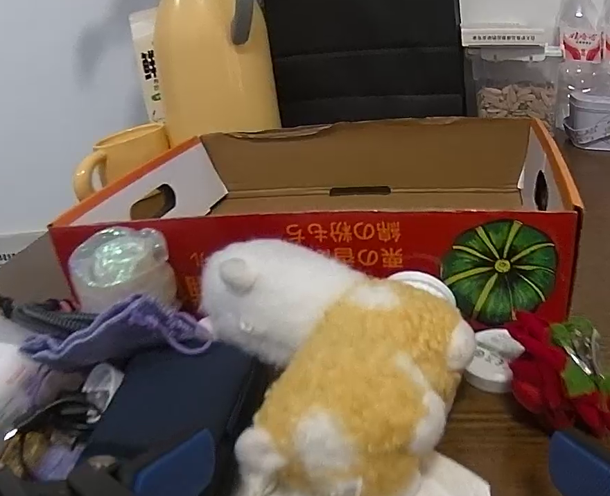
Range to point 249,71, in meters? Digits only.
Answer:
0.568
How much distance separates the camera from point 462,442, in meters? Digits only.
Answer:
0.196
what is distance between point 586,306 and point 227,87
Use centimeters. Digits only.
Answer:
44.6
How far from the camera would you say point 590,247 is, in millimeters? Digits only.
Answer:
332
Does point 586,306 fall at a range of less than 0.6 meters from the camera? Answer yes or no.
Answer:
yes
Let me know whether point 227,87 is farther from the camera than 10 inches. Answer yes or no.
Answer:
yes
